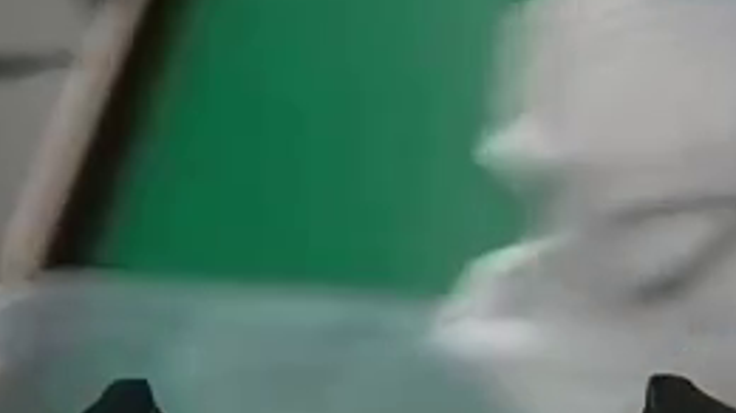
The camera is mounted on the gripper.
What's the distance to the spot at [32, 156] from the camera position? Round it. It's about 161 centimetres away.
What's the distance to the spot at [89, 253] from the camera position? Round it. It's about 44 centimetres away.
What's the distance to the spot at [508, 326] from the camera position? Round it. It's about 35 centimetres away.
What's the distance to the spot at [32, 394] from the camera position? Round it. It's about 25 centimetres away.
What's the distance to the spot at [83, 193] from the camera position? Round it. It's about 46 centimetres away.
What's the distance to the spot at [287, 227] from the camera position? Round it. It's about 43 centimetres away.
